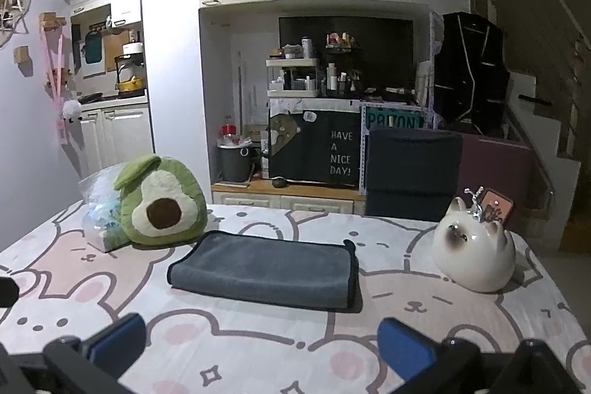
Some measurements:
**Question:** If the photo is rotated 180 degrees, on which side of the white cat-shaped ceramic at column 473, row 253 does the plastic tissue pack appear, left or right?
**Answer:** right

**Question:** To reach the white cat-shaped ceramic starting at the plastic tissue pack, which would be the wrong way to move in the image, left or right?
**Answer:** left

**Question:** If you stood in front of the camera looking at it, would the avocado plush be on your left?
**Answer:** no

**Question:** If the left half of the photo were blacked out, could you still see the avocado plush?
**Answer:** no

